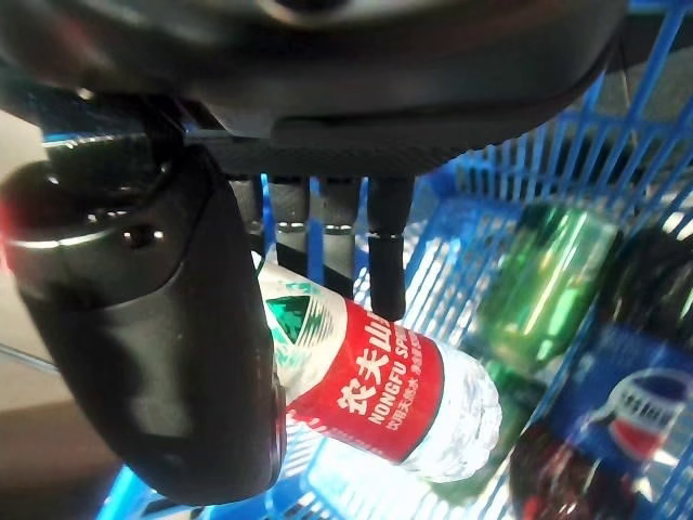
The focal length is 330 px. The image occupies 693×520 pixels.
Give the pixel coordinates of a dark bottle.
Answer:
[618, 412]

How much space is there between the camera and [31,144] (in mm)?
393

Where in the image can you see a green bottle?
(538, 276)
